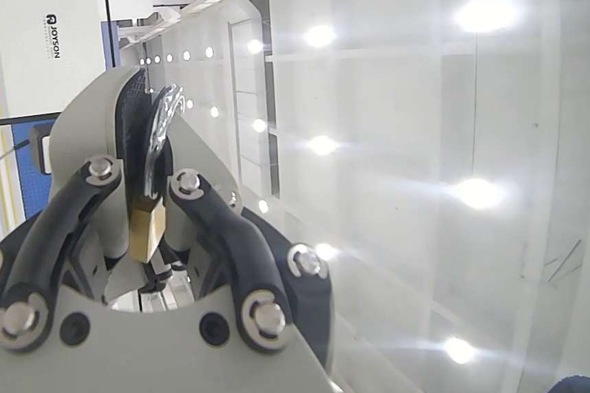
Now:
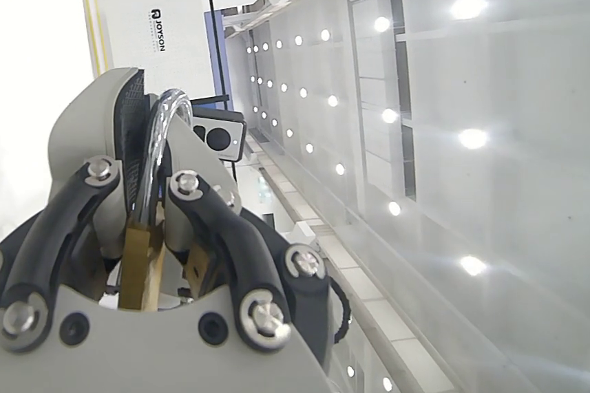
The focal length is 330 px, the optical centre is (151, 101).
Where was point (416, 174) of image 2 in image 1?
[279, 176]
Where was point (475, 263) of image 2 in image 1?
[327, 250]
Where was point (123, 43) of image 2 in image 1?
[15, 47]
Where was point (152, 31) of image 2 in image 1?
[47, 36]
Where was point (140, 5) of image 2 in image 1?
[35, 8]
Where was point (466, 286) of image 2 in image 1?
hidden
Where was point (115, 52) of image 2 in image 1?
[4, 55]
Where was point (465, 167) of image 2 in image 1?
[316, 168]
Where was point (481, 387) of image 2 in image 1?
[339, 358]
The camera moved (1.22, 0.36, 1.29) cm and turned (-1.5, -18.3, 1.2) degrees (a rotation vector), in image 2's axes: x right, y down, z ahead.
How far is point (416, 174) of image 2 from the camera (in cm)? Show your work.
Match in image 1: (279, 176)
Lens distortion: too large to triangulate
Estimated depth ≈ 412.9 cm
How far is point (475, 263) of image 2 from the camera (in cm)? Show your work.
Match in image 1: (327, 250)
Lens distortion: too large to triangulate
Estimated depth ≈ 343.6 cm
